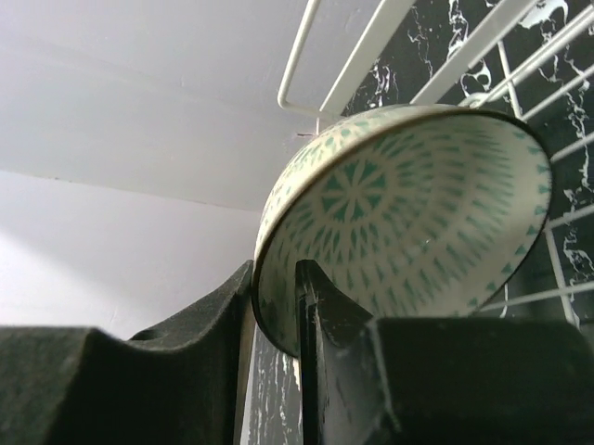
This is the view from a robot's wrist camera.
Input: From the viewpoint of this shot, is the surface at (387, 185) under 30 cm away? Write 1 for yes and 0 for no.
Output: 1
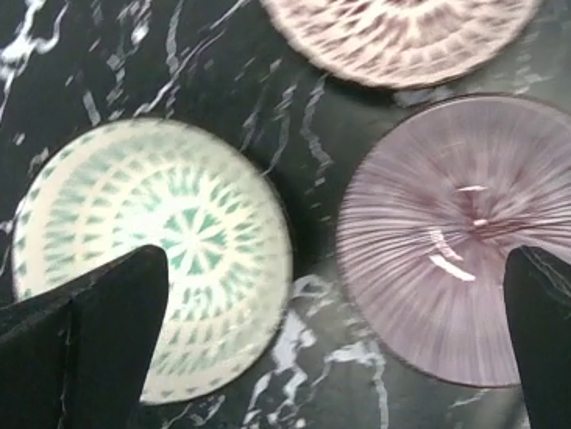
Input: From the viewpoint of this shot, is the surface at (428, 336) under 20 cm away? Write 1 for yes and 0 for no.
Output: 0
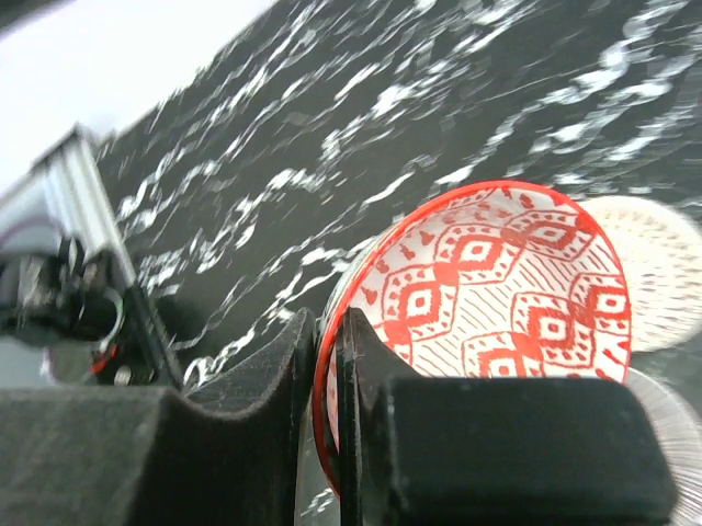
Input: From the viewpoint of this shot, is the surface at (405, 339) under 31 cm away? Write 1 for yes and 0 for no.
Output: 1
